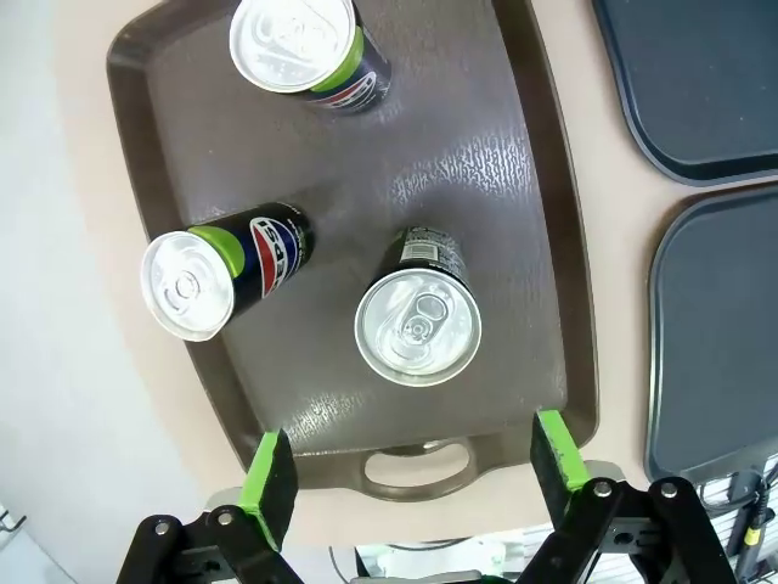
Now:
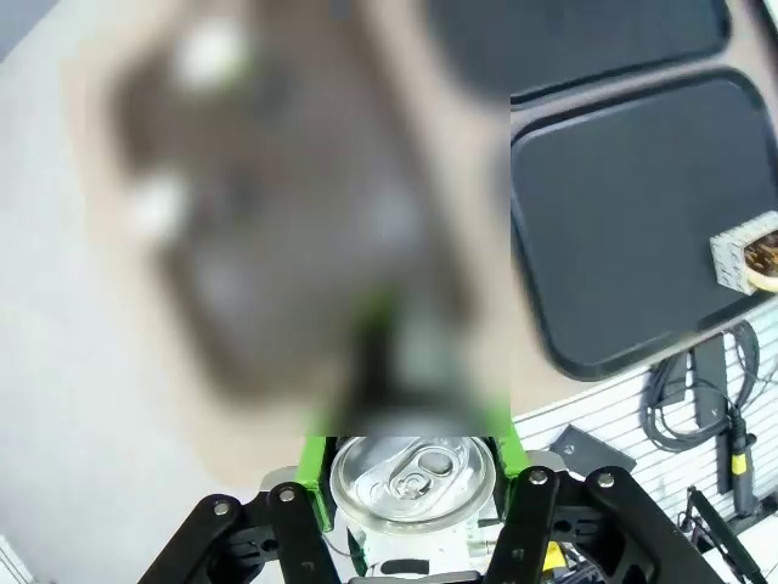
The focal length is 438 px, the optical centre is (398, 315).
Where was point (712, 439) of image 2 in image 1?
[735, 511]
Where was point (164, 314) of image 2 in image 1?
[178, 353]
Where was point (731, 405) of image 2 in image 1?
[763, 484]
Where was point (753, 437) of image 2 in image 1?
[772, 514]
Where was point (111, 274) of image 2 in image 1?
[108, 288]
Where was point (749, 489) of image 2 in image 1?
[754, 557]
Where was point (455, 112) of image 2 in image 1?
[626, 167]
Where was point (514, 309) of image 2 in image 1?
[626, 416]
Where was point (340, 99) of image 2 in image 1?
[476, 110]
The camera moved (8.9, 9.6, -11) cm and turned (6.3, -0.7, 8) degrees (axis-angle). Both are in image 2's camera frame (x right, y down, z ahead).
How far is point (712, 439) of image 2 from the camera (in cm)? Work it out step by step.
In image 1: (735, 511)
Lens distortion: too large to triangulate
Depth by eye: about 62.9 cm
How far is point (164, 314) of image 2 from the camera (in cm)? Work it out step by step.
In image 1: (178, 353)
Lens distortion: too large to triangulate
Depth by eye: about 44.5 cm
